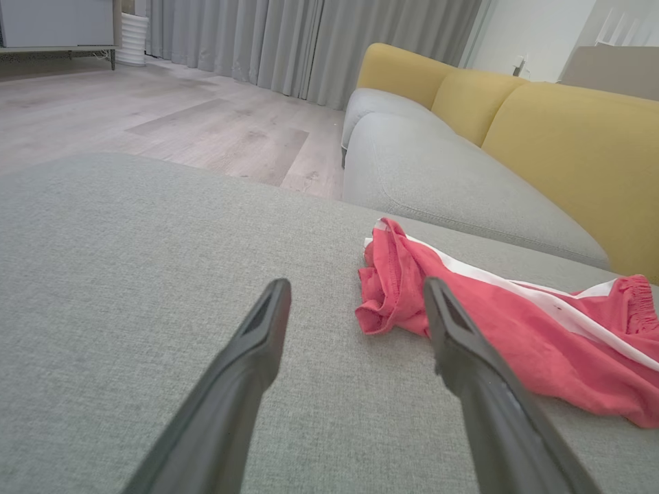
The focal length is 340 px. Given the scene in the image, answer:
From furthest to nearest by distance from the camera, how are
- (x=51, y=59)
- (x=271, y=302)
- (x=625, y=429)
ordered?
1. (x=51, y=59)
2. (x=625, y=429)
3. (x=271, y=302)

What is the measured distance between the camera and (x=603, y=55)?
1314 millimetres

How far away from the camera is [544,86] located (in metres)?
1.27

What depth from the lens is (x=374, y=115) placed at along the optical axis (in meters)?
1.44

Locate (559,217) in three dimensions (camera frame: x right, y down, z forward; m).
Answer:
(0.541, -0.071, 0.748)

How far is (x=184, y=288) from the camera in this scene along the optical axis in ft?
0.78

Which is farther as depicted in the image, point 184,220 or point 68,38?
point 68,38

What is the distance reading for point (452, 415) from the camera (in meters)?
0.19

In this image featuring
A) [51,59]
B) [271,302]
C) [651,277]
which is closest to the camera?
[271,302]

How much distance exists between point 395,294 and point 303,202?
232 millimetres

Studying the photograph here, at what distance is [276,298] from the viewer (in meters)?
0.09

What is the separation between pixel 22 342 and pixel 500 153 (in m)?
1.56

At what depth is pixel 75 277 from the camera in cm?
22.7

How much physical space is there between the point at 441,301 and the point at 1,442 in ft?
0.64

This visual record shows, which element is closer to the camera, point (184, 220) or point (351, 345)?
point (351, 345)

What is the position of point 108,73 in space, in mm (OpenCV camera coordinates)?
(-1487, -1171, 2365)

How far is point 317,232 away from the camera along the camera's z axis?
0.34m

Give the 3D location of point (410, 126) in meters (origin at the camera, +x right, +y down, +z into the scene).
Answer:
(0.304, -0.450, 1.252)

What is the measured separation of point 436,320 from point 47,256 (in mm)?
270

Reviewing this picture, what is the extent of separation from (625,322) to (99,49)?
3.00 meters

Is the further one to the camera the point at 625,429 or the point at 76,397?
the point at 625,429

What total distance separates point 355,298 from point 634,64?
1.59m

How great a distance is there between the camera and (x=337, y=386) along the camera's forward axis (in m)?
0.20
